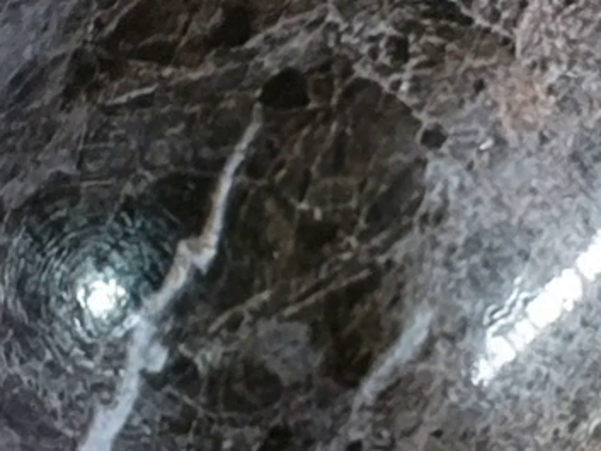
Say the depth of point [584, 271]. I'd estimate 3.1 in.
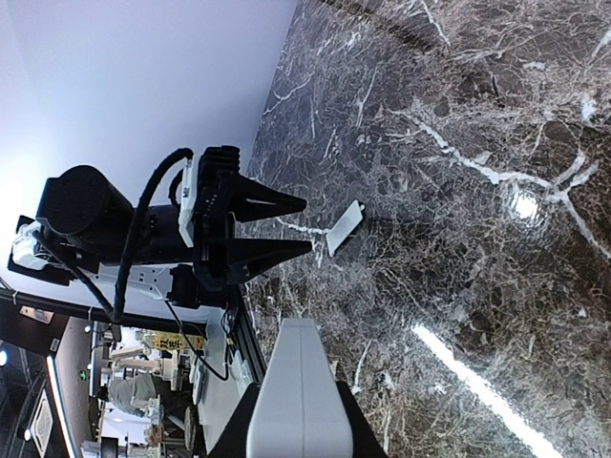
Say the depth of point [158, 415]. I'd estimate 116.4 in.
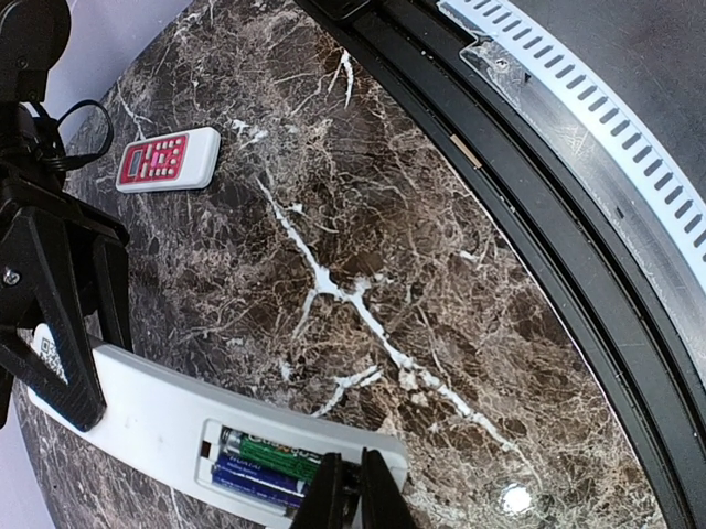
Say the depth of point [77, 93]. I'd estimate 16.6 in.
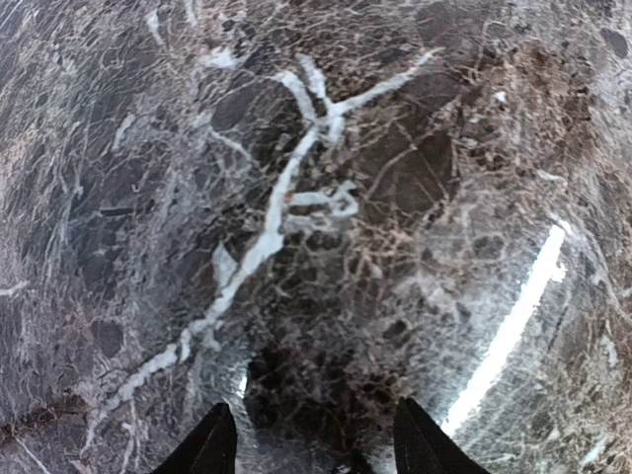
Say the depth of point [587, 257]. I'd estimate 3.5 in.
